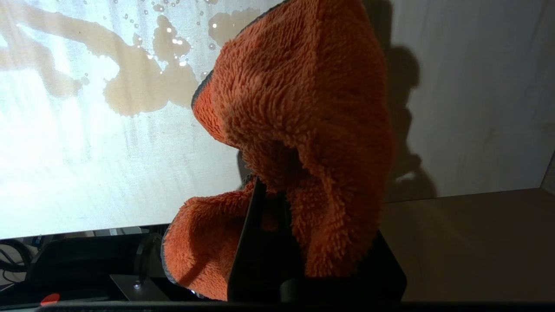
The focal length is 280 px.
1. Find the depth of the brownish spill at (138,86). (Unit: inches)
8.2 in
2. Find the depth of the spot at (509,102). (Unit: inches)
8.9 in
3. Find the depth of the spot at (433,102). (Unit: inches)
8.8 in
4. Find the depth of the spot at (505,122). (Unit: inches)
9.2 in
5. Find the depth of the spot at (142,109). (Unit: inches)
8.4 in
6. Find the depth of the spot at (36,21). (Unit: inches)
7.3 in
